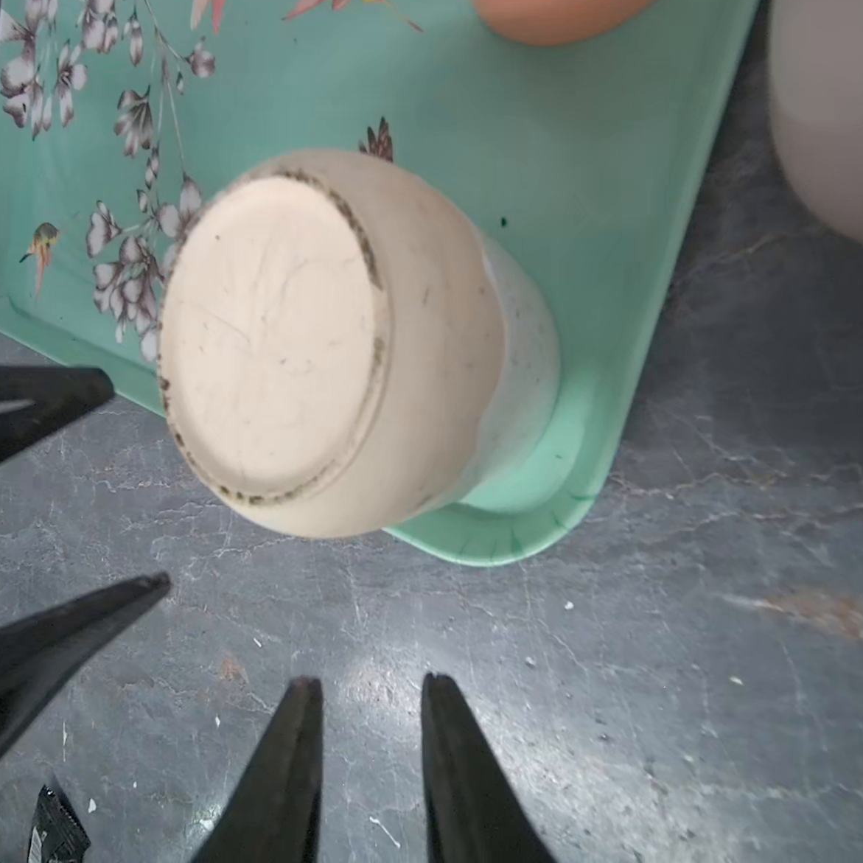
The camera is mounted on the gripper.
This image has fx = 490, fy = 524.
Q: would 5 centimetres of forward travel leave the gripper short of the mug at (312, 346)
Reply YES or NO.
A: NO.
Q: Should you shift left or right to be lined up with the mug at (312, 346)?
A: Left, I think.
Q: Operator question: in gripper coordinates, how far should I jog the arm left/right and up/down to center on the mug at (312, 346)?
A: It's 1.3 centimetres left and 5.6 centimetres up.
